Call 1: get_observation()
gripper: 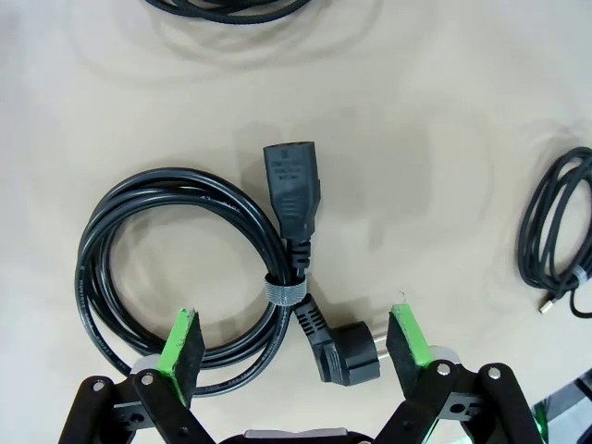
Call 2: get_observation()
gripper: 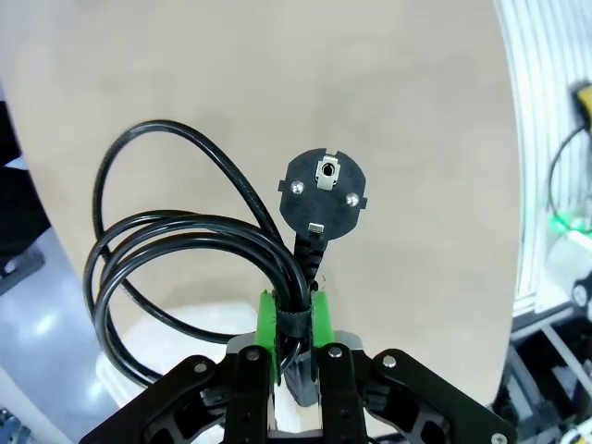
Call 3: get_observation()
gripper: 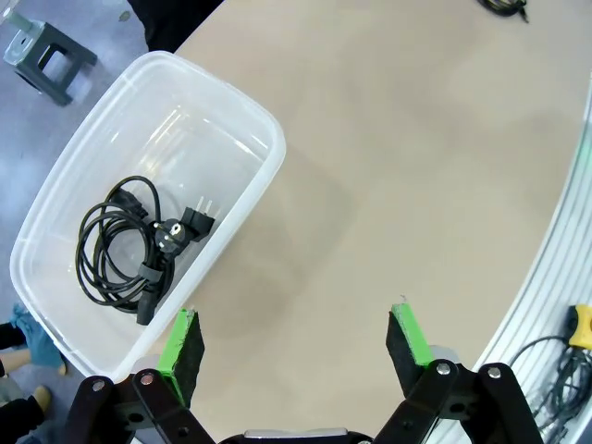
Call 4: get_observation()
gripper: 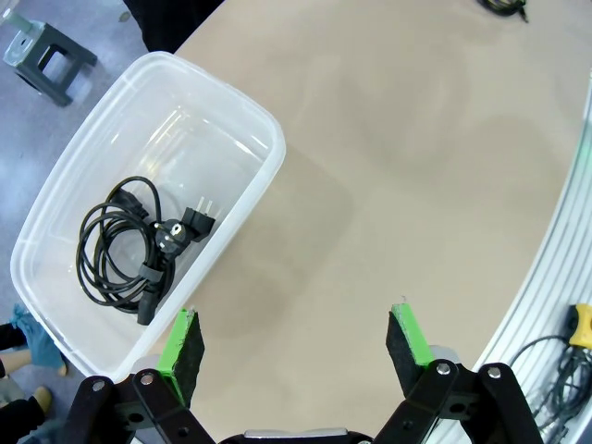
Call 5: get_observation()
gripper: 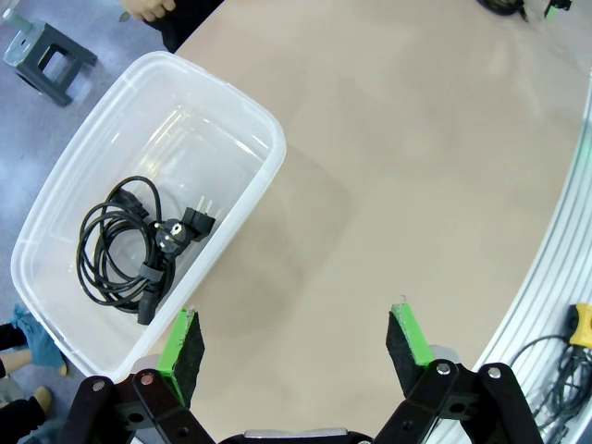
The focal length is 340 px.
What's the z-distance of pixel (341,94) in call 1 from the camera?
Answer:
About 160 millimetres.
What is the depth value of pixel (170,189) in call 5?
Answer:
About 410 millimetres.
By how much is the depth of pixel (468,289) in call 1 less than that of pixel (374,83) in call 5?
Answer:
206 millimetres.
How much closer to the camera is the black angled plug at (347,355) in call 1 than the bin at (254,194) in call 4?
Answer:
134 millimetres.
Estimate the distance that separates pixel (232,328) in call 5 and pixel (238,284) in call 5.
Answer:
About 56 millimetres.
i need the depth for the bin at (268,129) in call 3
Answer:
About 304 millimetres.
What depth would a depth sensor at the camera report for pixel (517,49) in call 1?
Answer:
About 161 millimetres.
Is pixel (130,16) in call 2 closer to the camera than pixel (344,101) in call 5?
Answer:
Yep.
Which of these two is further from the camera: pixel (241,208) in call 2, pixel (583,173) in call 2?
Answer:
Pixel (583,173) in call 2.
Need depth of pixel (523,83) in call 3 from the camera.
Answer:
About 407 millimetres.
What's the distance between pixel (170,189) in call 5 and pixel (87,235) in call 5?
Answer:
About 126 millimetres.
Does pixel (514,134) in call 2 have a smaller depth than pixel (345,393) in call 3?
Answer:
Yep.
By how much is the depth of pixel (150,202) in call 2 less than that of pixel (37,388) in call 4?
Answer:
919 millimetres.
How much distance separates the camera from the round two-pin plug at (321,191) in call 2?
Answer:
About 130 millimetres.
